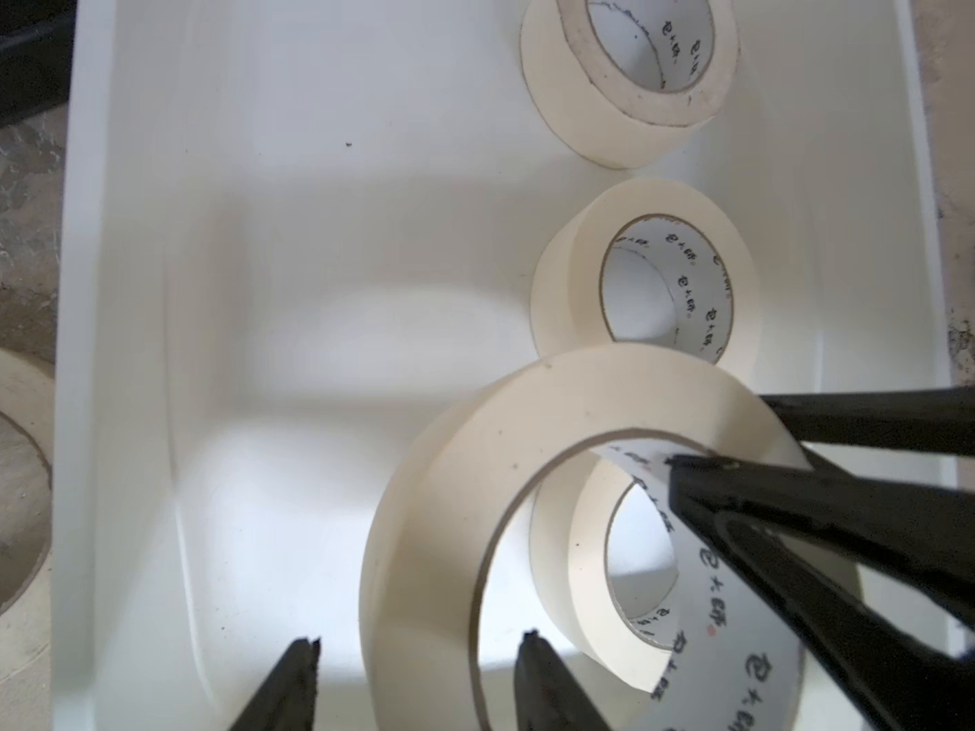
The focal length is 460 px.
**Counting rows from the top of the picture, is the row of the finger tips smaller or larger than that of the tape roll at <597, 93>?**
larger

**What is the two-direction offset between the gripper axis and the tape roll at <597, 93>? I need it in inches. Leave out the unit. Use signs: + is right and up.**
[3.4, 4.5]

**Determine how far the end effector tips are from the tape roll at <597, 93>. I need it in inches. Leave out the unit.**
9.9

